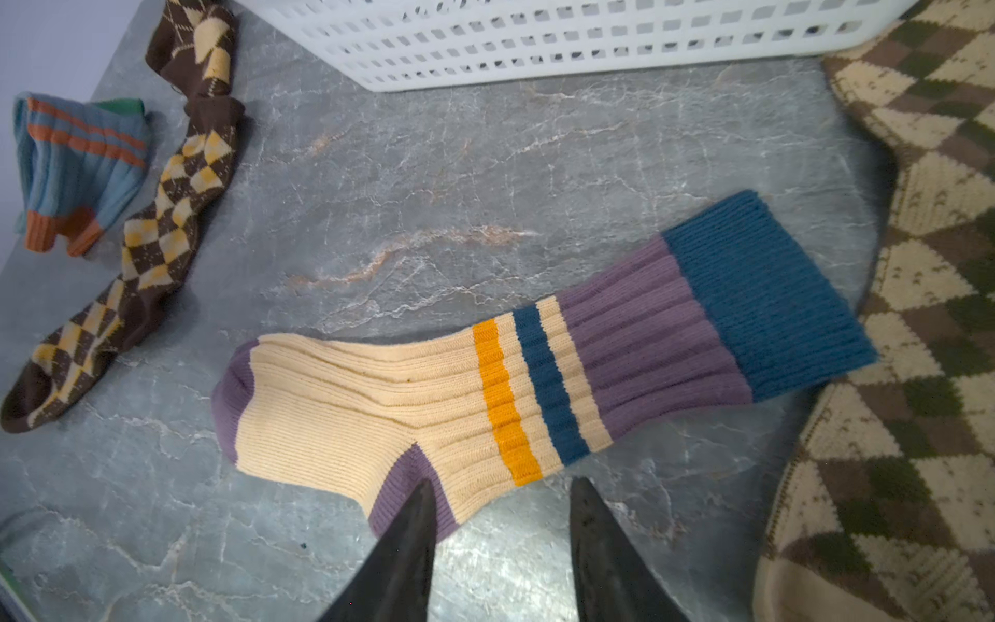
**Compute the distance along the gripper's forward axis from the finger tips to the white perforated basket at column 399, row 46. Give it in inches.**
Still 6.5 in.

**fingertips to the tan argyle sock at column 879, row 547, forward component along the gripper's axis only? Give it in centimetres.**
Roughly 0.6 cm ahead of the tips.

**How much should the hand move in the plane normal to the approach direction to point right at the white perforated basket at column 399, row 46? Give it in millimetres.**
The in-plane displacement from the gripper axis to the white perforated basket at column 399, row 46 amounts to 57 mm left and 119 mm up.

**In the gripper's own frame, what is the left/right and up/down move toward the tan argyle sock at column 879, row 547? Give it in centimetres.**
The in-plane displacement from the gripper axis to the tan argyle sock at column 879, row 547 amounts to 12.1 cm right and 2.8 cm down.

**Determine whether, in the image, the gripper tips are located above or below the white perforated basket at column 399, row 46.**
The gripper tips appear below the white perforated basket at column 399, row 46 in the image.

